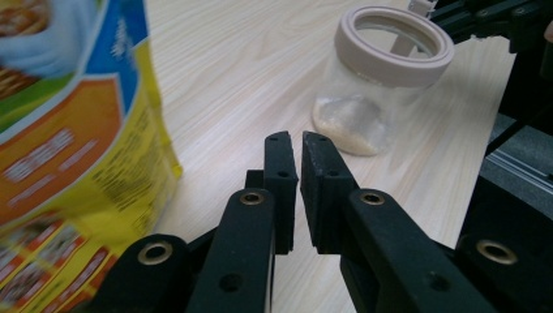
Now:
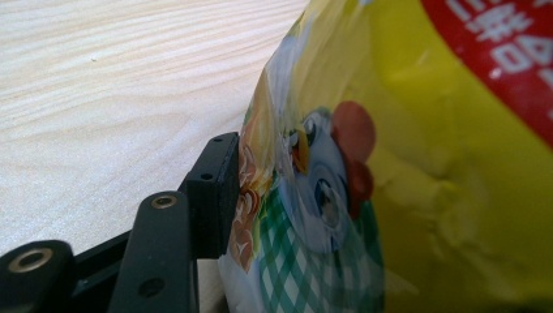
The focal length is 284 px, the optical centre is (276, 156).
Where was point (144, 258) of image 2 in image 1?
on the gripper
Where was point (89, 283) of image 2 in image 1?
on the gripper
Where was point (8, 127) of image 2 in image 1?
out of view
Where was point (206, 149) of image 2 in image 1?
on the gripper
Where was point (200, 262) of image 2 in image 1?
on the gripper
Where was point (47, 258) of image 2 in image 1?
on the gripper
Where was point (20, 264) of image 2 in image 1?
on the gripper
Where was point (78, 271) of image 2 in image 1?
on the gripper
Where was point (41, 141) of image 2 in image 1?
out of view
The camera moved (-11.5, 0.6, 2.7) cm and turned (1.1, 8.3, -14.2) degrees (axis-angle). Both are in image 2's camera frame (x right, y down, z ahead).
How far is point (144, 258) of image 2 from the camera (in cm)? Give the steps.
In image 1: it moves with the camera, so can't triangulate
Depth by eye ≈ 5.6 cm
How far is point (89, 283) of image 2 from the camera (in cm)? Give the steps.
In image 1: it moves with the camera, so can't triangulate
Depth by eye ≈ 6.0 cm
